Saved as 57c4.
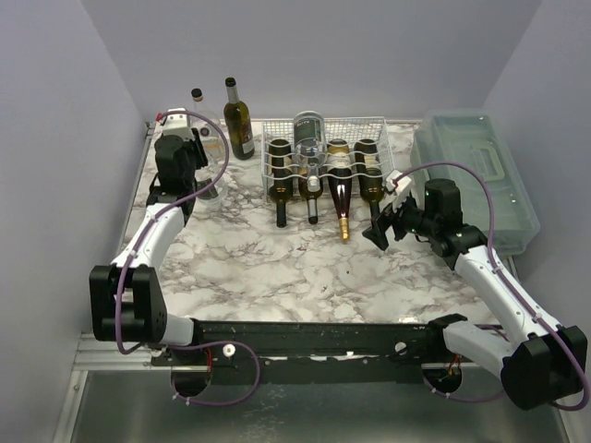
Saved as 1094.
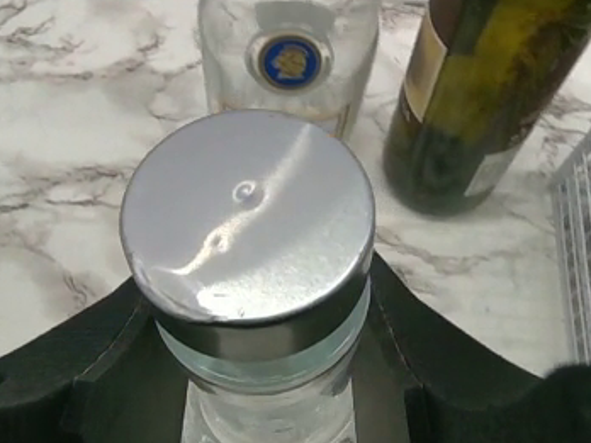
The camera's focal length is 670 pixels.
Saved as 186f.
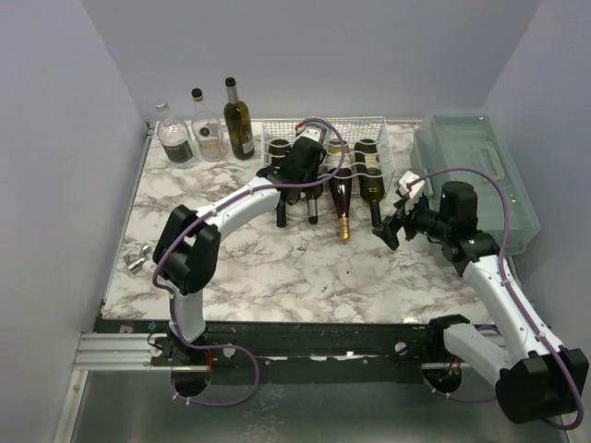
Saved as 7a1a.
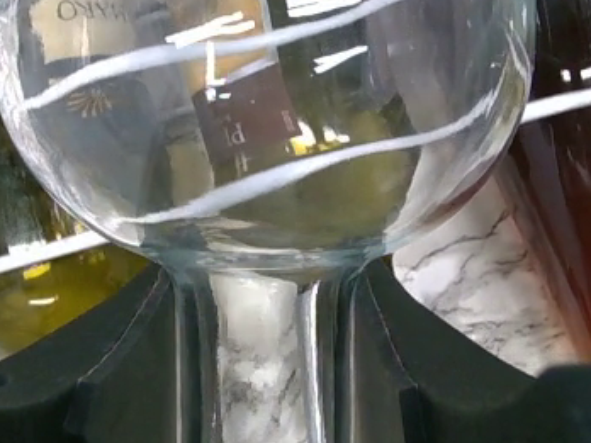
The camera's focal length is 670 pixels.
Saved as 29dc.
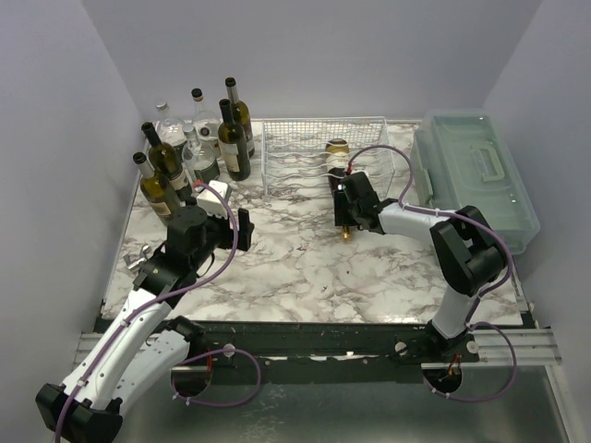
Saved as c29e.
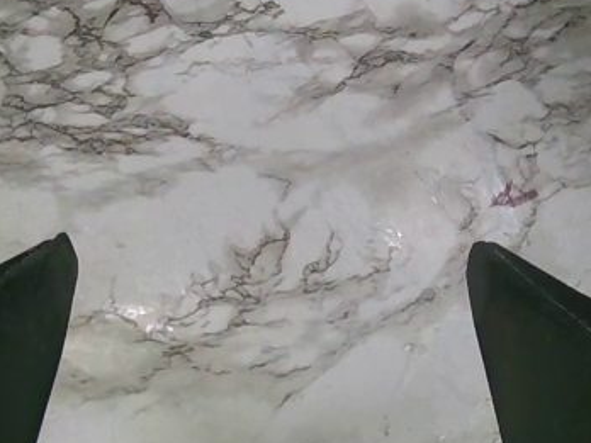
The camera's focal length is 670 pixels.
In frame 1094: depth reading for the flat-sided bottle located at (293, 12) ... 0.275 metres
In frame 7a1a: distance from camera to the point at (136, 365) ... 0.089 metres
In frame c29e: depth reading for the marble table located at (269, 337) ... 0.341 metres
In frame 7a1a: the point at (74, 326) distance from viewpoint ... 0.097 metres
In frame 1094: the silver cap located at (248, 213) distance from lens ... 0.084 metres
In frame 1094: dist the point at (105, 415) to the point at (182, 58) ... 0.407 metres
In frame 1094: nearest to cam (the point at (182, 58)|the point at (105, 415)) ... the point at (105, 415)
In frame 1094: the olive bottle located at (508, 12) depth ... 0.259 metres
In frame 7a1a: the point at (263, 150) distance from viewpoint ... 0.086 metres
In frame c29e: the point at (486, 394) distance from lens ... 0.344 metres
